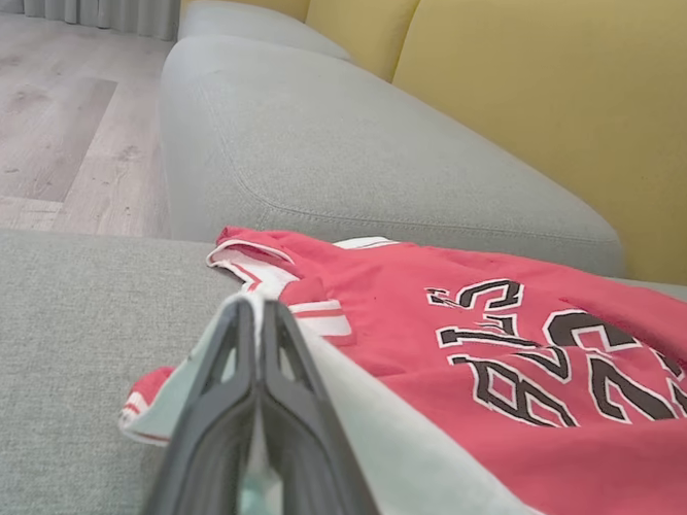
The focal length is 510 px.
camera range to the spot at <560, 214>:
70.0 centimeters
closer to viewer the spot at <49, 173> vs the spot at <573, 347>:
The spot at <573, 347>
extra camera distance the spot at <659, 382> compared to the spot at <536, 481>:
9.0 centimeters
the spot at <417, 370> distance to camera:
23.8 centimeters
